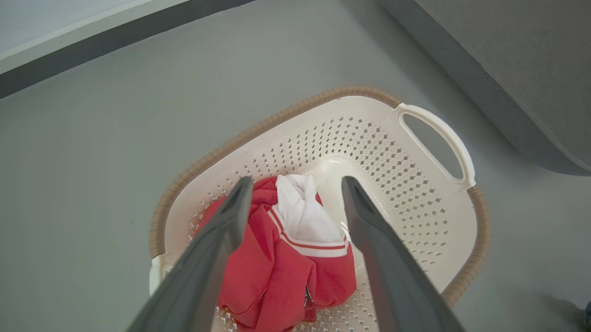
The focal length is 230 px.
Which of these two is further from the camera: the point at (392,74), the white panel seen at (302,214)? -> point at (392,74)
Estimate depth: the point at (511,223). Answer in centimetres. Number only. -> 37.7
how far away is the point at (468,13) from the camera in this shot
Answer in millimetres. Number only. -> 310
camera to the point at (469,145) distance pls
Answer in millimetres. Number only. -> 413
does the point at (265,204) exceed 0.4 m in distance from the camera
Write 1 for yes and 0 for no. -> 0
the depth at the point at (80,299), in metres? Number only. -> 0.290
